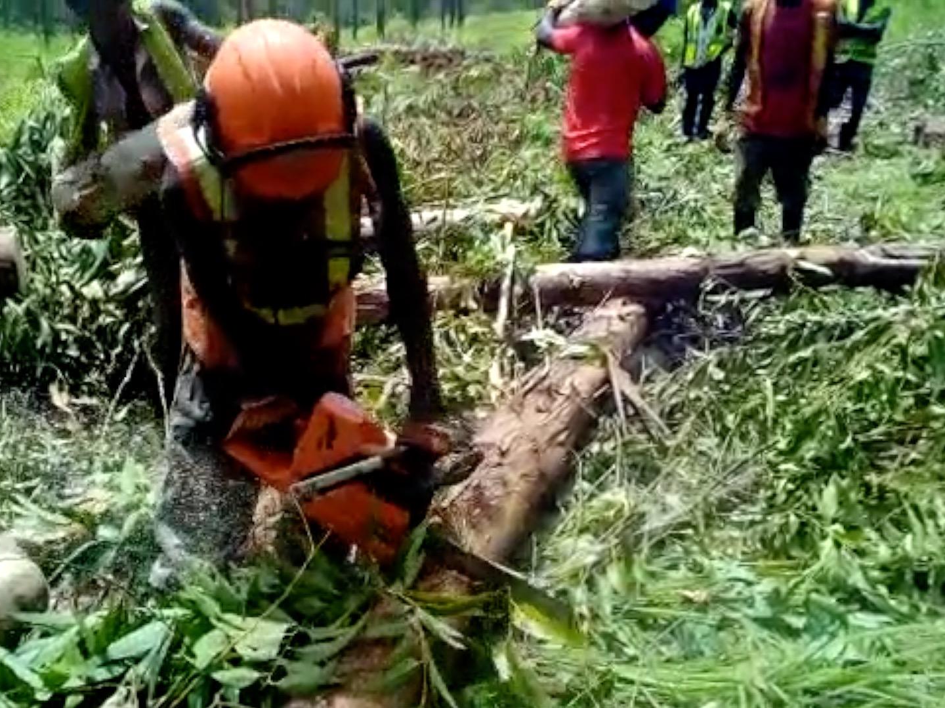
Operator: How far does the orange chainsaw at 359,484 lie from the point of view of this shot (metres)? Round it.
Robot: 4.54
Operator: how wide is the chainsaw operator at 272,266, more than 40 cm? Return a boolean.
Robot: True
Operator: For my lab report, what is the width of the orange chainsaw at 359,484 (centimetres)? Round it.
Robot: 22
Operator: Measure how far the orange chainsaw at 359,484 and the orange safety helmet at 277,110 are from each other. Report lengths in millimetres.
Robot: 719
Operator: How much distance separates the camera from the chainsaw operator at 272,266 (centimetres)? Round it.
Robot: 471
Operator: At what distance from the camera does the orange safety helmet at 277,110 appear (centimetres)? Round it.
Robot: 443
